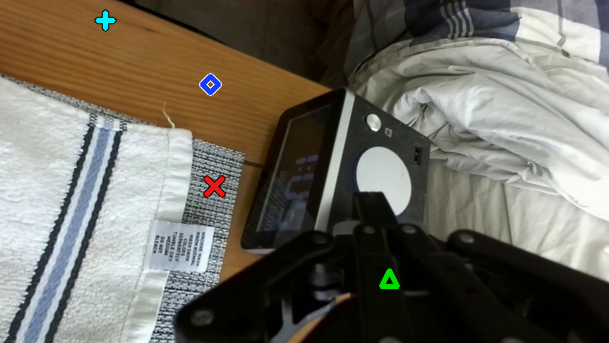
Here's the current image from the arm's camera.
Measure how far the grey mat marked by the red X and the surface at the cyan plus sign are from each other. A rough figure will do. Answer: 12 cm.
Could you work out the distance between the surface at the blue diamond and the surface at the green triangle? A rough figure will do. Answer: 18 cm.
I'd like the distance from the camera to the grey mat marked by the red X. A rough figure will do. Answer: 21 cm.
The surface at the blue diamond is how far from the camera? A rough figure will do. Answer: 23 cm.
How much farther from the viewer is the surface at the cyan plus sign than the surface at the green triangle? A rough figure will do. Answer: 11 cm.
